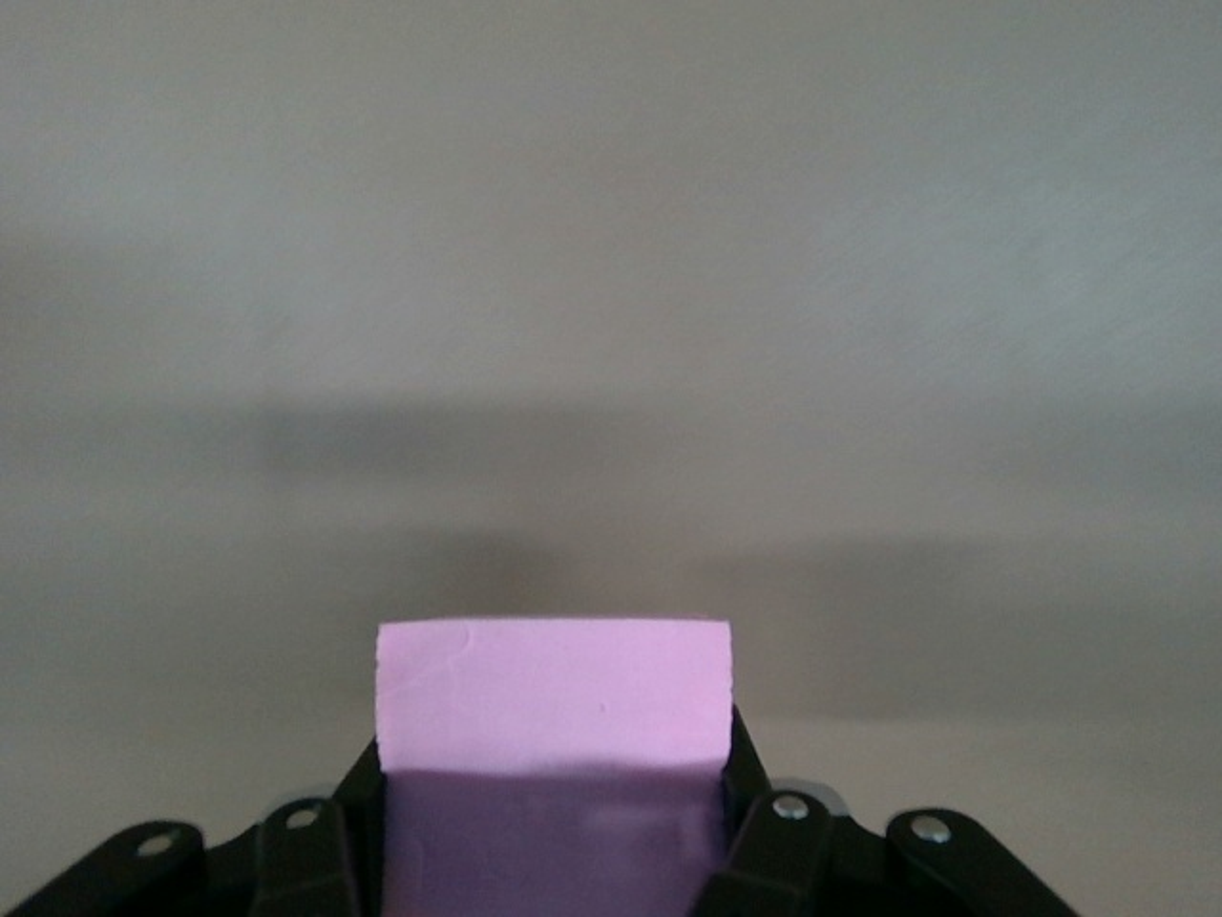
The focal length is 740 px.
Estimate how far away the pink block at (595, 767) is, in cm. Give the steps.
Actual size: about 5.9 cm
Edges: (384, 767), (720, 767)
Size in pixels = 720 - 384 = 336 px
Distance = focal length * actual size / size in pixels = 740 * 5.9 / 336 = 13.0 cm
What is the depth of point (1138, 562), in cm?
25.9
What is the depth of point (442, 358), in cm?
28.2
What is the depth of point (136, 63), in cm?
28.2
